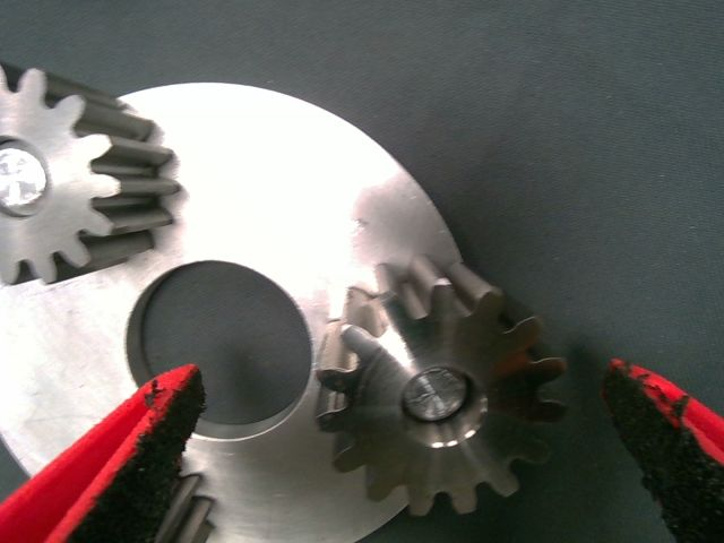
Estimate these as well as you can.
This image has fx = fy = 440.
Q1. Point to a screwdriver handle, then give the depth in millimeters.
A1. This image doesn't seem to have a screwdriver handle in it.

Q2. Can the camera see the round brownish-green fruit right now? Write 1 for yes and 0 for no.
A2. 0

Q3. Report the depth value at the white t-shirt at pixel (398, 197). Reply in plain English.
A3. I'd need a view that shows the white t-shirt, and this one doesn't.

